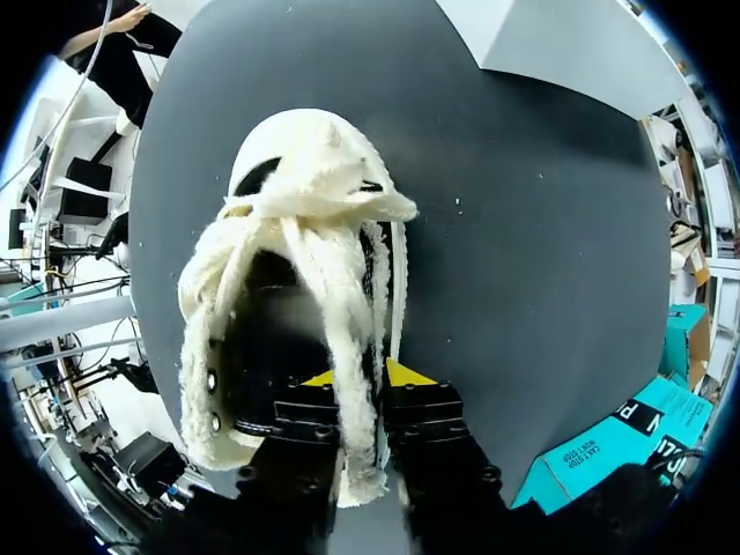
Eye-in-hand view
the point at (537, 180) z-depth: 141 mm
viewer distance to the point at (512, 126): 139 mm
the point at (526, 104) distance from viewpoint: 136 mm
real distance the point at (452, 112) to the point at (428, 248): 103 mm
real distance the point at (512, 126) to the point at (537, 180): 47 mm
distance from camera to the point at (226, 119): 148 mm
